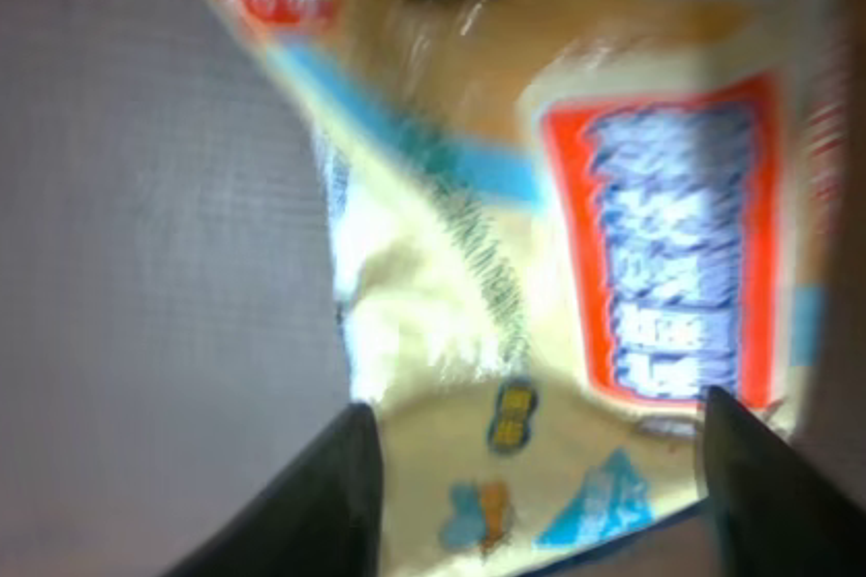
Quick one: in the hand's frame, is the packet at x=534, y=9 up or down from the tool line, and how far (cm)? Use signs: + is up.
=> 5
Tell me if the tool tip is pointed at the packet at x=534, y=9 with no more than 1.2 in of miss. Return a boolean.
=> false
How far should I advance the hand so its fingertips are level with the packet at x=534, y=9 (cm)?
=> 7
